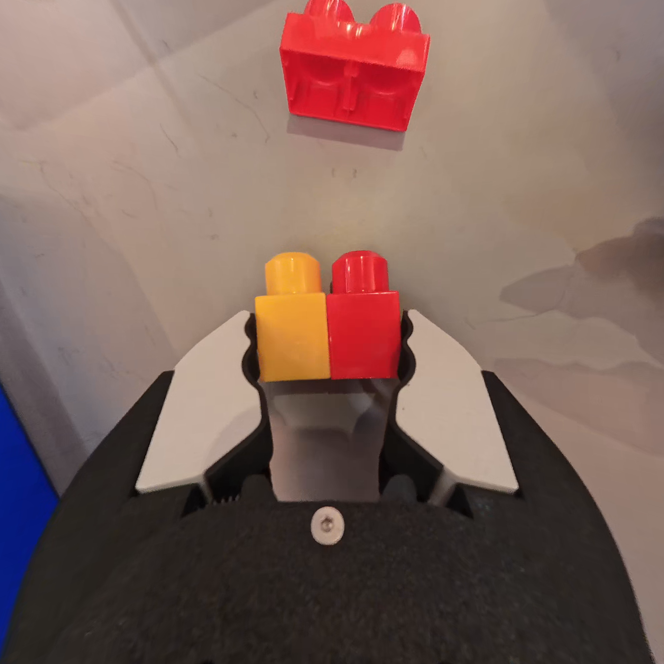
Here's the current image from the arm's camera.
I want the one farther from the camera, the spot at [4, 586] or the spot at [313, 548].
The spot at [4, 586] sits farther back.
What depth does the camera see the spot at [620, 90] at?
Depth: 149 mm.
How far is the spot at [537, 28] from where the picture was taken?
149 mm.
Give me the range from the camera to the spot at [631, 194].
The spot at [631, 194] sits about 149 mm away.
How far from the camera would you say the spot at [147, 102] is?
153 mm, roughly.
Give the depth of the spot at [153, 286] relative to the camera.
Close to 154 mm.
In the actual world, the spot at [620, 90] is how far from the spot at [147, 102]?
Approximately 255 mm.
